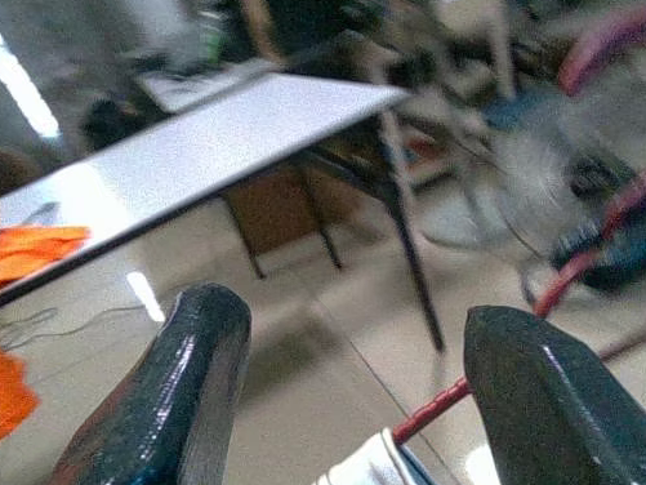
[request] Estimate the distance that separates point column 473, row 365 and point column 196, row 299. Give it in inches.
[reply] 2.2
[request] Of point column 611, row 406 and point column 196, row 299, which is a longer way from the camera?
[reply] point column 196, row 299
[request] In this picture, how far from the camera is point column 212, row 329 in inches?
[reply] 3.1
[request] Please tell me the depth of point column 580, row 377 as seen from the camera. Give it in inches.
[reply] 2.8
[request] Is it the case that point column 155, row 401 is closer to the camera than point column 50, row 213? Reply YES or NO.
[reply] YES
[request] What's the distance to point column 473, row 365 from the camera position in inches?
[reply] 4.1
